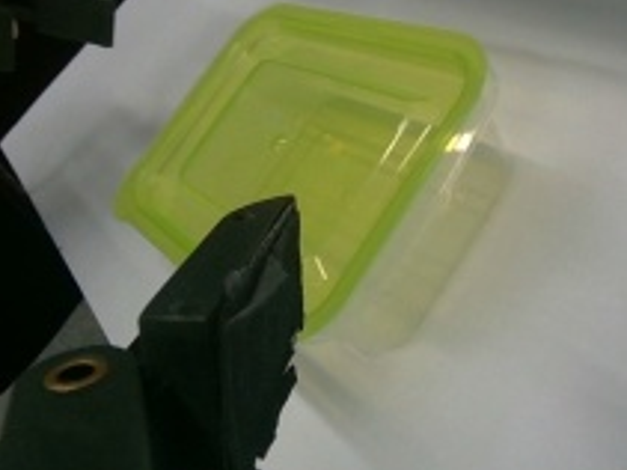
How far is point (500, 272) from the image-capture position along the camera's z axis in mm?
207

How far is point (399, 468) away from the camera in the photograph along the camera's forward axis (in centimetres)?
20.1

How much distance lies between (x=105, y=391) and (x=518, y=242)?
0.164 meters

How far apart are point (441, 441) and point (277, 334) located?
0.123 meters

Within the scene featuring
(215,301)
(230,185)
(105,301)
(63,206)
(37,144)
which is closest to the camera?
(215,301)

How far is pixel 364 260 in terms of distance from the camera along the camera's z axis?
0.603ft

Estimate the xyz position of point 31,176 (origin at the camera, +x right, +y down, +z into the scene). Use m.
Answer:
(-0.192, -0.041, 0.491)

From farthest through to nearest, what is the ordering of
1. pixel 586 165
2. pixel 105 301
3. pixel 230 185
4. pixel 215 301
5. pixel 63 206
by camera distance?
pixel 63 206, pixel 105 301, pixel 230 185, pixel 586 165, pixel 215 301

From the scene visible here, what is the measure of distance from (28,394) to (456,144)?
0.139 m

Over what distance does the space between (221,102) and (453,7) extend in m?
0.112

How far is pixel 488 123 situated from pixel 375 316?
0.277 feet

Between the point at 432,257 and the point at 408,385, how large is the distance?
0.046 m

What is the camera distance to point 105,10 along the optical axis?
32.2cm

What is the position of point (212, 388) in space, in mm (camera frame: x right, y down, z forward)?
(-10, 16, 73)

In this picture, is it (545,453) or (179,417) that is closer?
(179,417)

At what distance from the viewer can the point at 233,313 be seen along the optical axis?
76 millimetres

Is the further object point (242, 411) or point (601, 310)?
point (601, 310)

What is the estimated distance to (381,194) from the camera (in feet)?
0.624

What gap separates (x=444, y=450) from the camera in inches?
7.61

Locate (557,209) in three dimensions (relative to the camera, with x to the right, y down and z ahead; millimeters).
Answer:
(80, -8, 203)

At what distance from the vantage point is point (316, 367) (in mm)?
241

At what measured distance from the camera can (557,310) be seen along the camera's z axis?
0.188 meters
